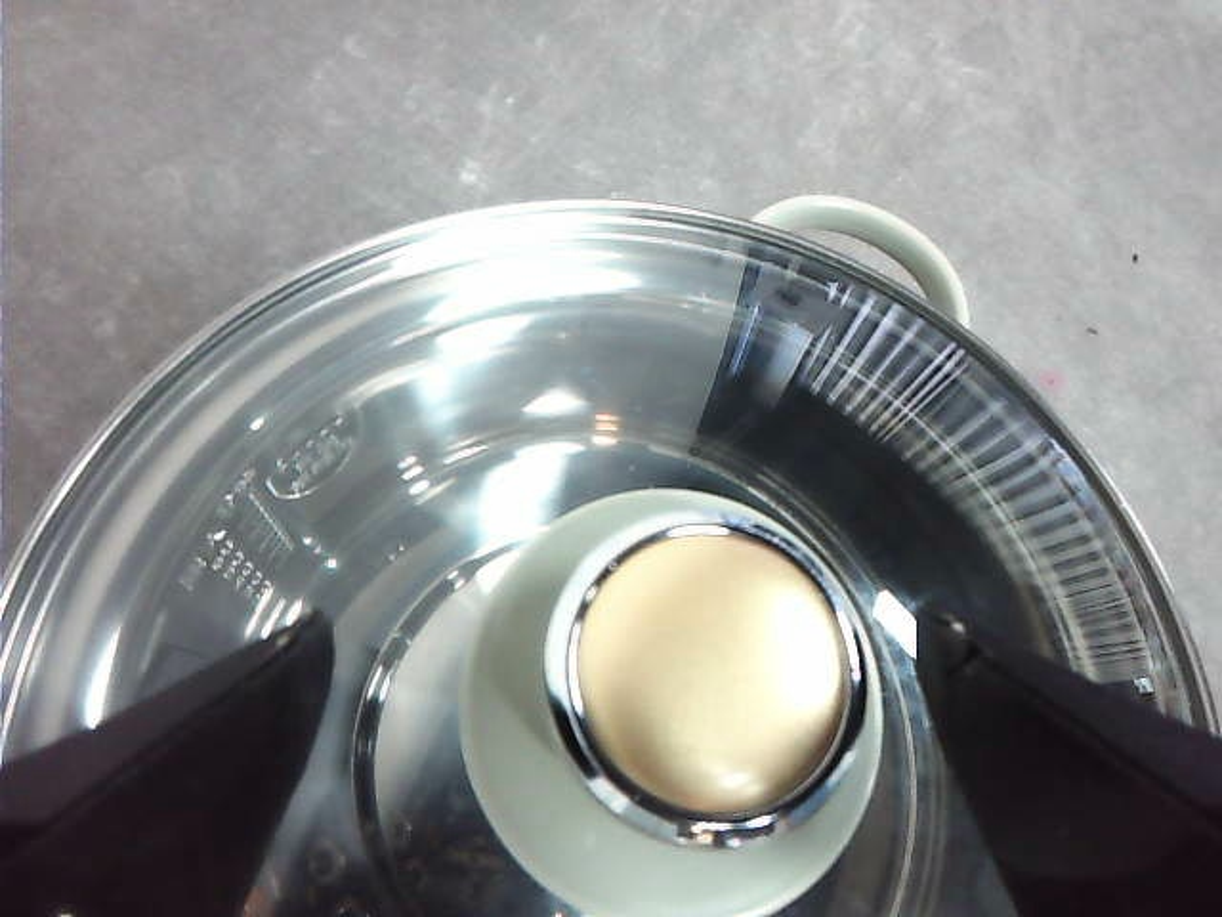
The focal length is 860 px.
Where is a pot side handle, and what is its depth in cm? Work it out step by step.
Position in the image: (860, 230)
Opposite edges: (785, 199), (963, 287)
Span in the image = √((963 − 785)² + (287 − 199)²) = 199 px
Real span ≈ 5.6 cm
Distance from the camera = focal length × real span ÷ span in the image = 860 × 5.6 ÷ 199 = 24.2 cm
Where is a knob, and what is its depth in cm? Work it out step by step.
Position in the image: (711, 694)
Opposite edges: (613, 573), (813, 773)
Span in the image = √((813 − 613)² + (773 − 573)²) = 283 px
Real span ≈ 3.9 cm
Distance from the camera = focal length × real span ÷ span in the image = 860 × 3.9 ÷ 283 = 11.9 cm
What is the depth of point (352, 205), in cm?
36.5
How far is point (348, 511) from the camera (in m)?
0.229
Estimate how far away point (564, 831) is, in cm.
13.2
